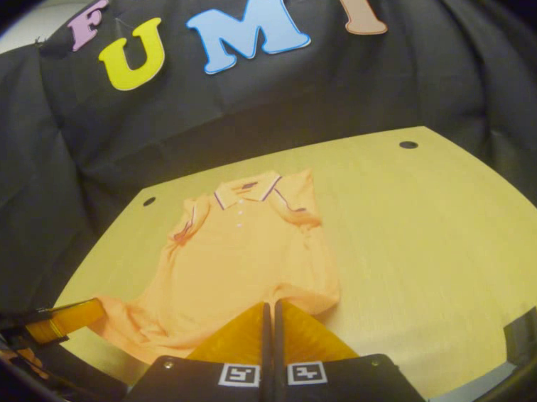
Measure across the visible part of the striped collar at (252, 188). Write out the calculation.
Actual span ≈ 15.8 cm
Opposite edges: (215, 198), (277, 182)
Apparent span = √((277 - 215)² + (198 - 182)²) = 64 px
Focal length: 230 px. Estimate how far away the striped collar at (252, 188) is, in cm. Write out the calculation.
Depth = focal length · actual span / apparent span = 230 · 15.8 / 64 = 56.8 cm
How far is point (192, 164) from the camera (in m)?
0.747
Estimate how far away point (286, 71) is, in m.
0.546
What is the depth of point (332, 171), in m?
0.507
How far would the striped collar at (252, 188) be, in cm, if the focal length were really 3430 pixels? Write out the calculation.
Depth = focal length · actual span / apparent span = 3430 · 15.8 / 64 = 846.8 cm
